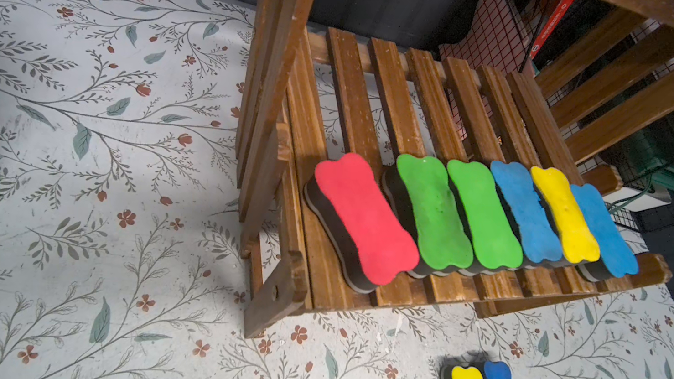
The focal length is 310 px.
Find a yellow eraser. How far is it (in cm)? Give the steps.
Position in the image: (580, 244)
Edge pixels: (547, 168), (585, 261)
Apparent span = √((585 - 547)² + (261 - 168)²) = 100 px
Physical span ≈ 6.7 cm
Distance = focal length × physical span / apparent span = 310 × 6.7 / 100 = 20.8 cm
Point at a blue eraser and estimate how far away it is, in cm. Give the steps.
Position in the image: (540, 242)
Edge pixels: (508, 163), (547, 260)
Apparent span = √((547 - 508)² + (260 - 163)²) = 105 px
Physical span ≈ 6.7 cm
Distance = focal length × physical span / apparent span = 310 × 6.7 / 105 = 19.8 cm
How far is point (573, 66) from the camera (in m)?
0.27
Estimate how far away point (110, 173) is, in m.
0.30
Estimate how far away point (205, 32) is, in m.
0.41
